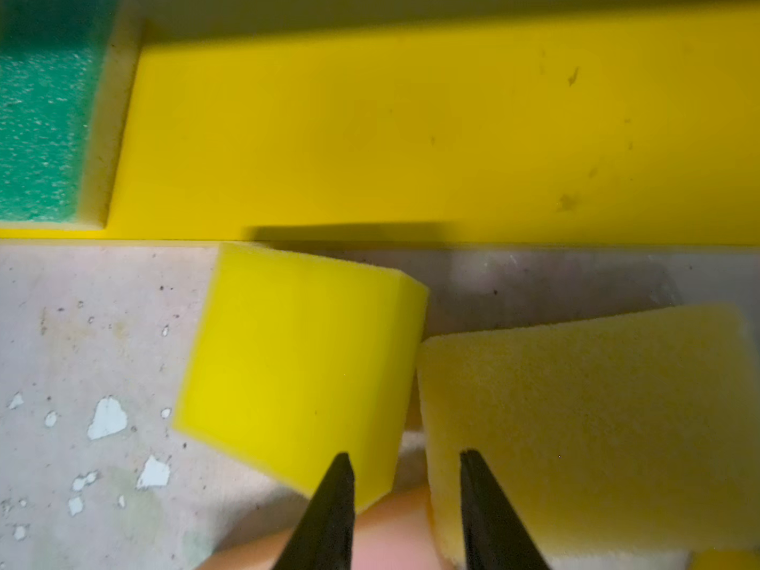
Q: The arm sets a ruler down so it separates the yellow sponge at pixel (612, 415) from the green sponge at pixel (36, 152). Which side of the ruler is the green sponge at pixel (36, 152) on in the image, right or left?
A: Left.
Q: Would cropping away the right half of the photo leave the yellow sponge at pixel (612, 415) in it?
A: No.
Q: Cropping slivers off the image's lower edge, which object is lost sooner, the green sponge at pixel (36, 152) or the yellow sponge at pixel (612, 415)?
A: The yellow sponge.
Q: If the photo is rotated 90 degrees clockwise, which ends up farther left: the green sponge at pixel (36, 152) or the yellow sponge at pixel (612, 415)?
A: The yellow sponge.
